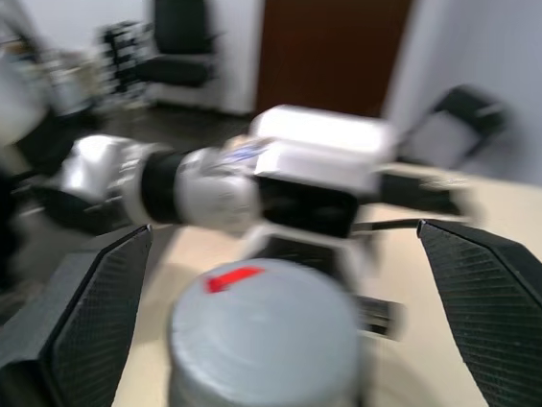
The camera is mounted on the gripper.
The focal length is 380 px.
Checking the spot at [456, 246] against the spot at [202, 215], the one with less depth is the spot at [456, 246].
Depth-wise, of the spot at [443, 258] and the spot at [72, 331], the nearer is the spot at [72, 331].
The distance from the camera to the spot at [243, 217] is 23 centimetres.
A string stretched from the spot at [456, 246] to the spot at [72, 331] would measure 8 centimetres.
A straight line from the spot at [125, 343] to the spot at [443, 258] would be 8 centimetres long.
